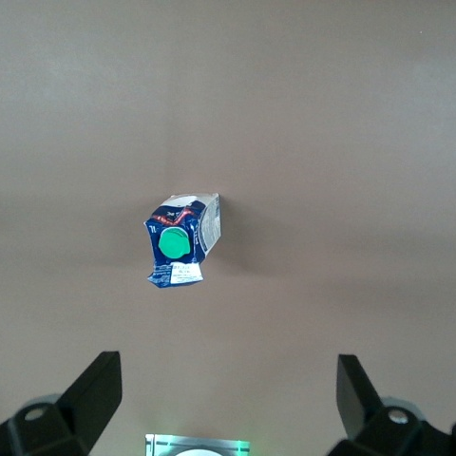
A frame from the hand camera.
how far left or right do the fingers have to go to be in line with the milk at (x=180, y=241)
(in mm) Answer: Left by 68 mm
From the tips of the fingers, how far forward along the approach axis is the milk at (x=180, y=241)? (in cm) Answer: Around 23.4 cm
